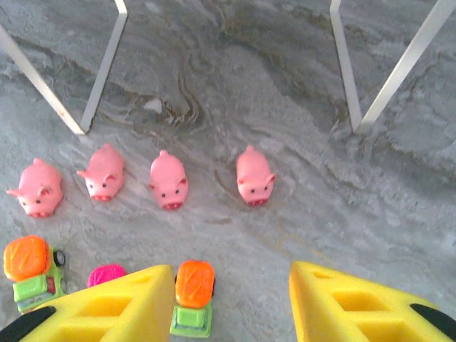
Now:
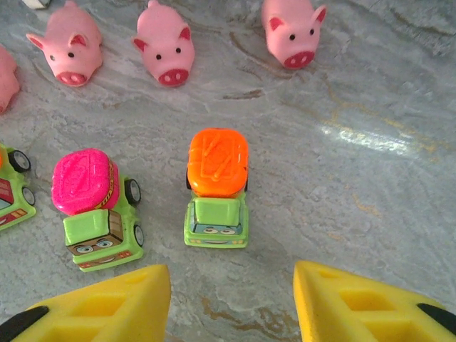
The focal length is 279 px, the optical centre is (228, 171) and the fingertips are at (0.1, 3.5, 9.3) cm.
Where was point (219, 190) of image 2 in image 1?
[193, 304]
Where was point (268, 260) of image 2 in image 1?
out of view
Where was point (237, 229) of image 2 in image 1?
[202, 329]
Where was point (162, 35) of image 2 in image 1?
[167, 181]
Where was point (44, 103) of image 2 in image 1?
[78, 211]
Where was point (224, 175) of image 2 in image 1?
[196, 295]
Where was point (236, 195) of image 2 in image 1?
[203, 307]
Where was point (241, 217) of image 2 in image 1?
[206, 320]
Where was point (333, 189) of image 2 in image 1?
[271, 299]
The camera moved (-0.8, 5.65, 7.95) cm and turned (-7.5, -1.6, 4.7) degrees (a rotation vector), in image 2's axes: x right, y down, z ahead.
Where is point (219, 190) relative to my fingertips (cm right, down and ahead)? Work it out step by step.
Same point in image 1: (193, 304)
Lens distortion: small
Corrected for the turn = (193, 304) rotated by (7.5, 1.6, -4.7) degrees = (211, 263)
Shift in y = 263 − 190 = 73 px
Pixels from centre = 263 − 171 = 92 px
Depth = (focal length × move down − pixels from centre × move ahead) / shift = (279 × 5.65 − 92 × 7.95) / 73 = (1576.35 − 731.4) / 73 = 844.95 / 73 = 11.6 cm
Right of the camera = (x − centre x) × depth / focal length = (219 − 228) × 11.6 / 279 = -0.4 cm
Down from the camera = (y − centre y) × depth / focal length = (190 − 171) × 11.6 / 279 = 0.8 cm
Offset = (right, down, depth) − fingertips = (-0.4, 0.8, 11.6) − (0.1, 3.5, 9.3) = (-0.5, -2.7, 2.3) cm
Between the fingers? no
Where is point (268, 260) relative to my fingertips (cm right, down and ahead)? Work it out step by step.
Same point in image 1: out of view, so can't triangulate
Depth ≈ 13.2 cm
Right of the camera = (x − centre x) × depth / focal length = (268 − 228) × 13.2 / 279 = 1.9 cm
Down from the camera = (y − centre y) × depth / focal length = (260 − 171) × 13.2 / 279 = 4.2 cm
Offset = (right, down, depth) − fingertips = (1.9, 4.2, 13.2) − (0.1, 3.5, 9.3) = (1.8, 0.7, 3.9) cm
Between the fingers? no
